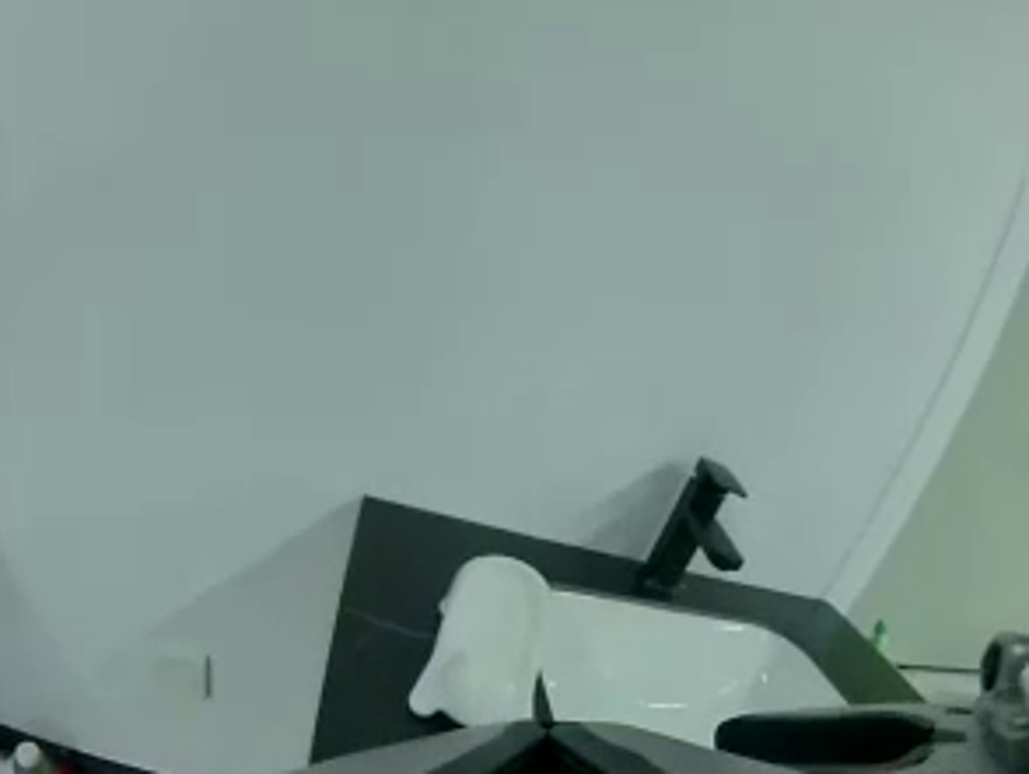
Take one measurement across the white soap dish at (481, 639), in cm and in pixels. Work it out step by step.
Physical span ≈ 8.4 cm
Edges: (437, 629), (542, 655)
Span in the image = √((542 - 437)² + (655 - 629)²) = 108 px
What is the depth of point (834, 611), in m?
0.81
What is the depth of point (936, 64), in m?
0.50
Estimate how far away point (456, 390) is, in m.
0.57
